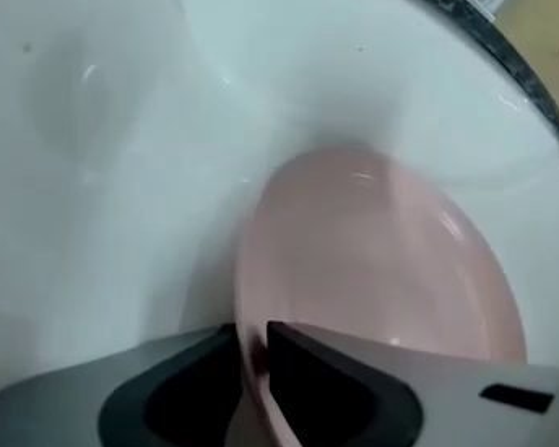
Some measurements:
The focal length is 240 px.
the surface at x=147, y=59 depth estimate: 3.2 inches
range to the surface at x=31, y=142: 2.5 inches
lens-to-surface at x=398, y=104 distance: 5.5 inches
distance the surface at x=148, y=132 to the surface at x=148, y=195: 1.1 inches
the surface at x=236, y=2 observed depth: 4.0 inches
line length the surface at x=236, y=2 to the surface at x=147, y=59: 2.6 inches
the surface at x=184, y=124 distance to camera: 4.0 inches
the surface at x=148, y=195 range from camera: 3.7 inches
